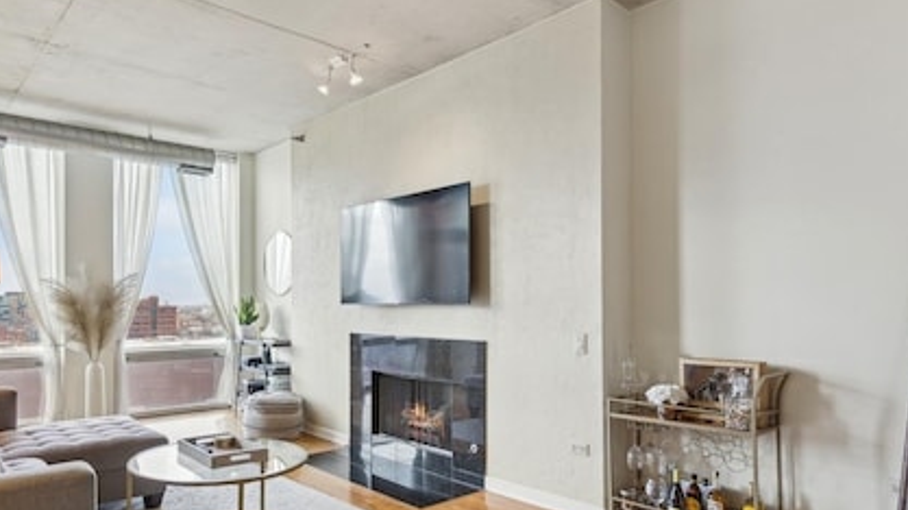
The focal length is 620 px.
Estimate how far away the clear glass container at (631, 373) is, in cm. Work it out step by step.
Edge pixels: (622, 358), (635, 396)
Real size ≈ 22.7 cm
Size in pixels = √((635 − 622)² + (396 − 358)²) = 40 px
Depth = focal length × real size ÷ size in pixels = 620 × 22.7 ÷ 40 = 351.9 cm
